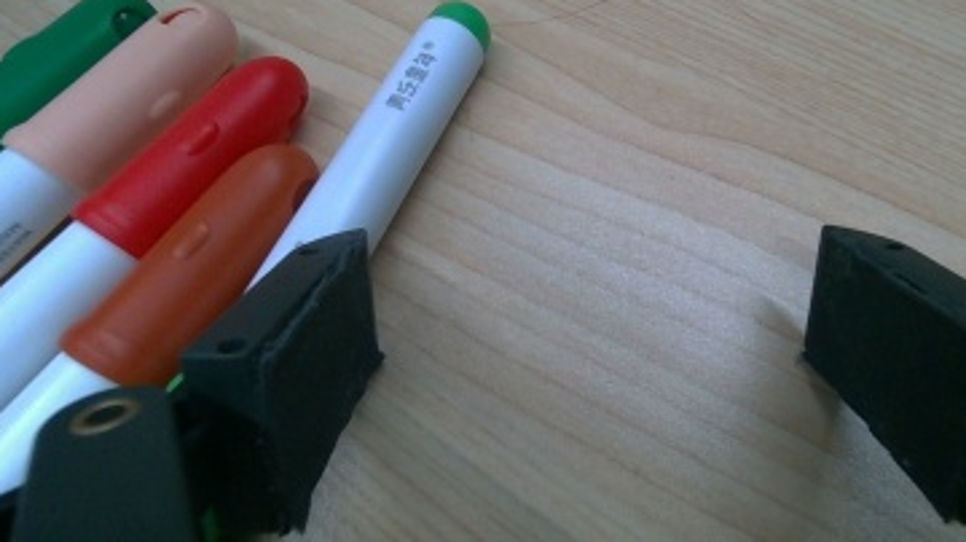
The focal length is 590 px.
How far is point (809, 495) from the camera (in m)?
0.092
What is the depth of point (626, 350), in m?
0.103
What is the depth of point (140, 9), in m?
0.126
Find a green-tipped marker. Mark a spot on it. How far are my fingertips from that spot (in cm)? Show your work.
Where the fingertips would meet: at (587, 254), depth ~ 11.2 cm
Green-tipped marker: at (403, 100), depth ~ 11.1 cm
Ahead = object depth - fingertip depth = 11.1 - 11.2 = -0.1 cm
Right of the fingertips ~ -3.5 cm
Down from the fingertips ~ -2.9 cm
Total distance = sqrt(ahead**2 + right**2 + down**2) = sqrt((-0.1)**2 + (-3.5)**2 + (-2.9)**2) = 4.5 cm
